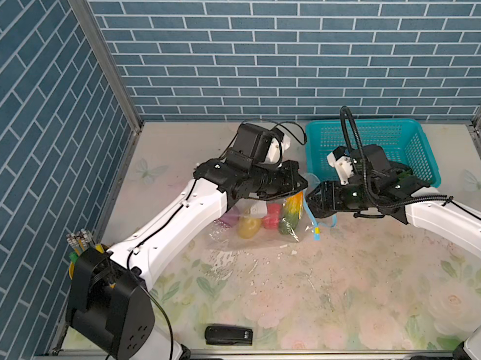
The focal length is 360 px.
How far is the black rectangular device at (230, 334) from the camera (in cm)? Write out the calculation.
True span ≈ 10.4 cm
Edges: (205, 334), (254, 334)
Apparent span = 254 - 205 = 49 px
Distance from the camera = focal length * true span / apparent span = 360 * 10.4 / 49 = 76.4 cm
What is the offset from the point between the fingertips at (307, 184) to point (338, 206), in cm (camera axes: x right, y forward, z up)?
6.8, -3.1, -4.5
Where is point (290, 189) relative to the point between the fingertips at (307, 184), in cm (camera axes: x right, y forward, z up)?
-3.5, -10.5, -0.1
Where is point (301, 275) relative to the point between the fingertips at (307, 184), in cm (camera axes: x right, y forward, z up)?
-1.0, 8.9, -23.5
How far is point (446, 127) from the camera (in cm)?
123.2
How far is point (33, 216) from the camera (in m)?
0.774
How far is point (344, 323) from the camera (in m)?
0.827
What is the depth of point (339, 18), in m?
0.976
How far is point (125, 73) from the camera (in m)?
1.114
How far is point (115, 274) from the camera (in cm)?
46.2
